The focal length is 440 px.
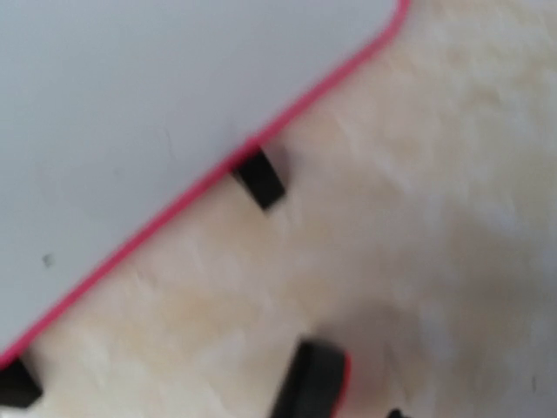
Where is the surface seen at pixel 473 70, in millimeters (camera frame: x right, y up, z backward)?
(97, 68, -200)

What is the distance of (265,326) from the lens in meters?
0.179

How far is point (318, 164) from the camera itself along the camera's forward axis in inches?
7.68

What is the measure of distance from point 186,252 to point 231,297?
0.028 metres

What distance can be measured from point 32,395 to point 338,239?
155 millimetres

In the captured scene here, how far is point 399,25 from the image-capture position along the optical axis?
210 millimetres

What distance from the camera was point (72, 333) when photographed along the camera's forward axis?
0.611ft

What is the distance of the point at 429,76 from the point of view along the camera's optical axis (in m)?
0.201

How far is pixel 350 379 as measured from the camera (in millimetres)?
171

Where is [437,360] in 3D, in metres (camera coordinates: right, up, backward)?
(0.066, -0.061, -0.169)

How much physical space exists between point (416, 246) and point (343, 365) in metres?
0.066

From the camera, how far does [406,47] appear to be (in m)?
0.206

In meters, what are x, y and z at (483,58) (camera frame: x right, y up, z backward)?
(0.103, 0.074, -0.201)

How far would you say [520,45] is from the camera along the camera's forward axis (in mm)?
201

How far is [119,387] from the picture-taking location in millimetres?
178

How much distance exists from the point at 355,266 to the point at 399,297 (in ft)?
0.073

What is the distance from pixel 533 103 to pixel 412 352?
130mm

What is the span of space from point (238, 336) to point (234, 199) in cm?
5.9
